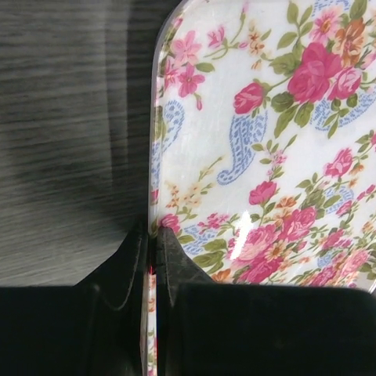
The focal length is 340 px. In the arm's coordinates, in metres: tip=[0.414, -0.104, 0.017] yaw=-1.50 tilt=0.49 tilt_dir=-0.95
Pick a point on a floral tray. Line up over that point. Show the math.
Floral tray: pixel (293, 117)
Where the gripper would land: (148, 228)
Gap right in the picture: about 0.065 m
Gap up in the picture: about 0.042 m
Picture right, in the arm's axes = (cos(yaw), sin(yaw)) = (cos(-1.50), sin(-1.50)) = (0.071, -0.997)
Picture up, in the arm's axes = (-sin(yaw), cos(yaw)) = (0.997, 0.071)
Move = gap right * picture right + gap up * picture up = 0.065 * (0.071, -0.997) + 0.042 * (0.997, 0.071) = (0.046, -0.062) m
New position = tip + move = (0.414, -0.104) + (0.046, -0.062) = (0.460, -0.166) m
Length of the move = sqrt(0.046^2 + (-0.062)^2) = 0.077 m
Lined up before moving (within 0.02 m)? 0.077 >= 0.02, so no
